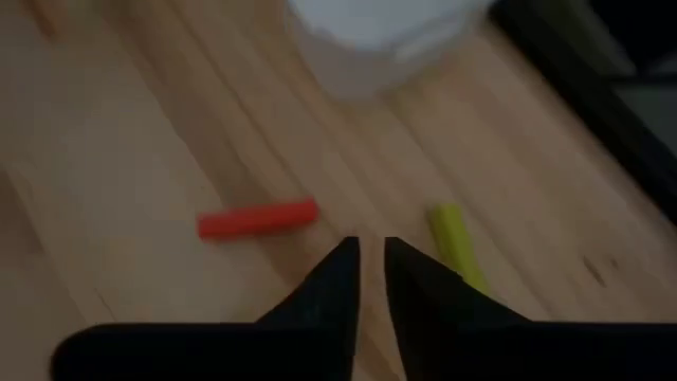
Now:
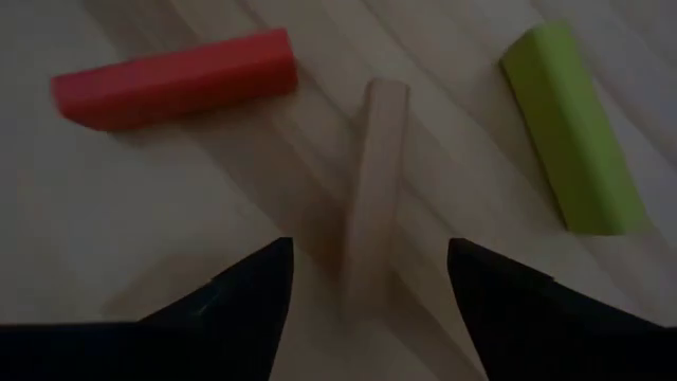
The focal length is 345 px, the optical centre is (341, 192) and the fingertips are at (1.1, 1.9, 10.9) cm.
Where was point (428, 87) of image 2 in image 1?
[387, 225]
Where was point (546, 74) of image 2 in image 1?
[445, 230]
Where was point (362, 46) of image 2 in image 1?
[352, 199]
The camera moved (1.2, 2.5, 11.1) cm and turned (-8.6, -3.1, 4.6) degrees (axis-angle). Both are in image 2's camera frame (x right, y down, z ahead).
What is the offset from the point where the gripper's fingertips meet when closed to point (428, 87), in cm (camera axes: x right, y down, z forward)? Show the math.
Match in image 1: (387, 225)
Lens distortion: small
Corrected for the turn = (387, 225) rotated by (8.6, 3.1, -4.6) degrees = (406, 169)
Disparity in y = 169 - 87 = 82 px
Pixels from centre = 169 - 192 = -23 px
Depth = (focal length * move down - pixels from centre * move ahead) / disparity = (345 * 2.5 - (-23) * 11.1) / 82 = (862.5 - (-255.3)) / 82 = 1117.8 / 82 = 13.6 cm
Right of the camera = (x - centre x) * depth / focal length = (428 - 341) * 13.6 / 345 = 3.4 cm
Down from the camera = (y - centre y) * depth / focal length = (87 - 192) * 13.6 / 345 = -4.1 cm
From the fingertips = (right, down, depth) - fingertips = (3.4, -4.1, 13.6) - (1.1, 1.9, 10.9) = (2.3, -6.0, 2.7) cm
Between the fingers? no
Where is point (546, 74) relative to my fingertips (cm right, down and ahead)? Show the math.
Match in image 1: (445, 230)
Lens distortion: small
Corrected for the turn = (445, 230) rotated by (8.6, 3.1, -4.6) degrees = (466, 169)
Disparity in y = 169 - 74 = 95 px
Pixels from centre = 169 - 192 = -23 px
Depth = (focal length * move down - pixels from centre * move ahead) / disparity = (345 * 2.5 - (-23) * 11.1) / 95 = (862.5 - (-255.3)) / 95 = 1117.8 / 95 = 11.8 cm
Right of the camera = (x - centre x) * depth / focal length = (546 - 341) * 11.8 / 345 = 7.0 cm
Down from the camera = (y - centre y) * depth / focal length = (74 - 192) * 11.8 / 345 = -4.0 cm
From the fingertips = (right, down, depth) - fingertips = (7.0, -4.0, 11.8) - (1.1, 1.9, 10.9) = (5.9, -5.9, 0.9) cm
Between the fingers? no
